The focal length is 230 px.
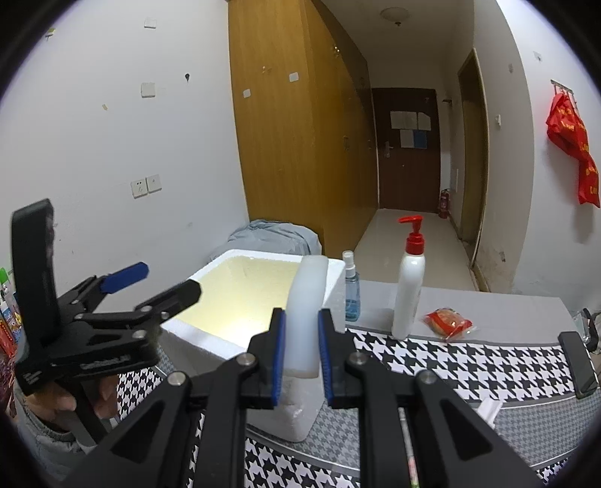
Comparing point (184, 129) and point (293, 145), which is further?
point (293, 145)

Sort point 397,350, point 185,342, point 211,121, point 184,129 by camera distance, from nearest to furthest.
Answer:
point 185,342 < point 397,350 < point 184,129 < point 211,121

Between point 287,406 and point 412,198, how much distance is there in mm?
3812

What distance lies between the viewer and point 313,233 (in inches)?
57.17

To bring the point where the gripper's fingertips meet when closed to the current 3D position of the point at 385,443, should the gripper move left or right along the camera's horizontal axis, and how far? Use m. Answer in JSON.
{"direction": "right", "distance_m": 0.020}

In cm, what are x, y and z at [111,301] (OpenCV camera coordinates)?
(-89.9, 22.0, 80.1)

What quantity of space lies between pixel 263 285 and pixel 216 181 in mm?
1247

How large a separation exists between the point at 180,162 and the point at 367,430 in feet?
4.47

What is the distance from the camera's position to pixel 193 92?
1007mm

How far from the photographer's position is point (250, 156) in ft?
4.81

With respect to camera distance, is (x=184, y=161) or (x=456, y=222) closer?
(x=184, y=161)

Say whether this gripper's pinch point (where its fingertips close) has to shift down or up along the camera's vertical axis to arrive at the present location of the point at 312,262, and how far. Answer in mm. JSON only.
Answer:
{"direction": "up", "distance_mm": 31}

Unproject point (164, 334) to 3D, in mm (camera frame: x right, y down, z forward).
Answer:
(-133, 77, 187)

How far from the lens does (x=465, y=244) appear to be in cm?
216.5

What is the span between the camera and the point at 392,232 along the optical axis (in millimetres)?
2704

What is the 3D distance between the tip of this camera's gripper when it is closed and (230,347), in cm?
7.2

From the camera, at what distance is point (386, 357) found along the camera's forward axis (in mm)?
312

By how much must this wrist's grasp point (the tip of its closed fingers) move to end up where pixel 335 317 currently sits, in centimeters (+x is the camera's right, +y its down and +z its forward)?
(3.7, 3.1, 11.3)

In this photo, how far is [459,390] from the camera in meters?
0.22

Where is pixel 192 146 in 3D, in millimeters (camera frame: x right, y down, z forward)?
(-631, -637, 1125)

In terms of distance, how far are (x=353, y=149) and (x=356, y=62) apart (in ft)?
4.49

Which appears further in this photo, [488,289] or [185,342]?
[488,289]

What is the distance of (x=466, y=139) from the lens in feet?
5.88

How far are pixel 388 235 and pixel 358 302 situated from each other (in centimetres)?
243.1

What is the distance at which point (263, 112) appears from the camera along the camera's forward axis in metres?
1.28

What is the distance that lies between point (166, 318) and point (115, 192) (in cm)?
105.8

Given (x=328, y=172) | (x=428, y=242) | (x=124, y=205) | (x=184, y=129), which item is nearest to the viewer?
(x=124, y=205)
